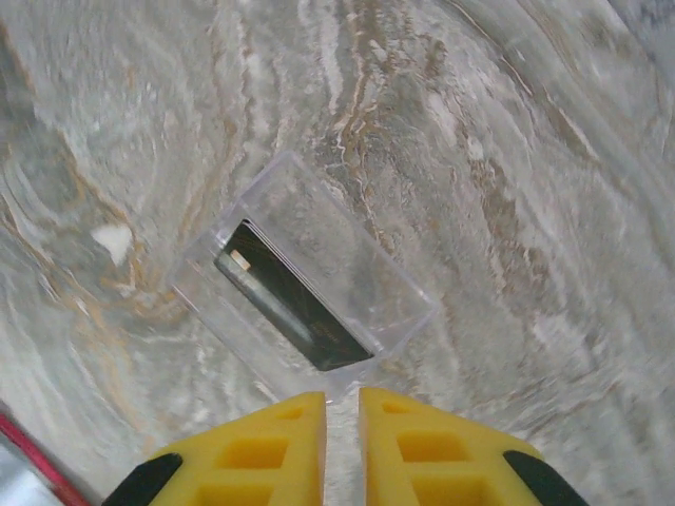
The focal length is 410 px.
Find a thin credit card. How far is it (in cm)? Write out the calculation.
Position in the image: (249, 260)
Endpoints: (230, 240), (349, 364)
Apparent size = sqrt((349 - 230)**2 + (364 - 240)**2) = 172 px
Actual size ~ 8.6 cm
Depth = focal length * actual size / apparent size = 410 * 8.6 / 172 = 20.5 cm
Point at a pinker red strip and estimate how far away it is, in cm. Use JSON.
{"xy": [64, 490], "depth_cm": 19.8}
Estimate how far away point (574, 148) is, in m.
0.307
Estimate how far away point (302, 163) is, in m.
0.252
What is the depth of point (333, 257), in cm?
25.0
